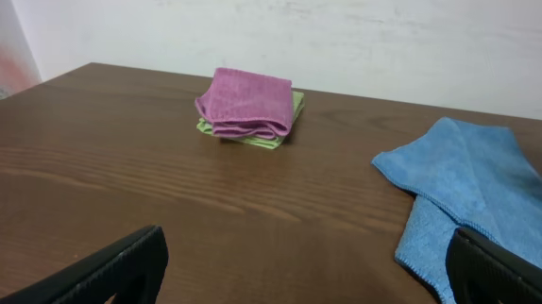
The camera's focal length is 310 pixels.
Query: Along the gripper's forward direction, how far do the fingertips have left to the purple cloth at (246, 102), in m?
Result: roughly 0.332 m
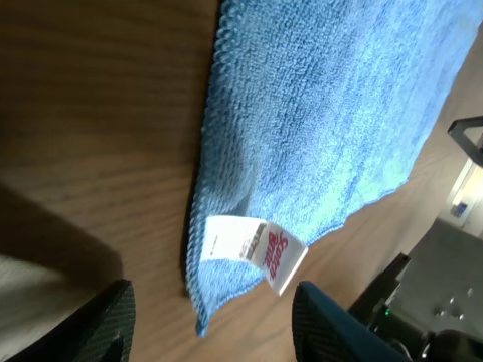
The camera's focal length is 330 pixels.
Query: Along the gripper's forward direction, how far do the fingertips have left to the white tag at (243, 239), in m?
Result: roughly 0.025 m
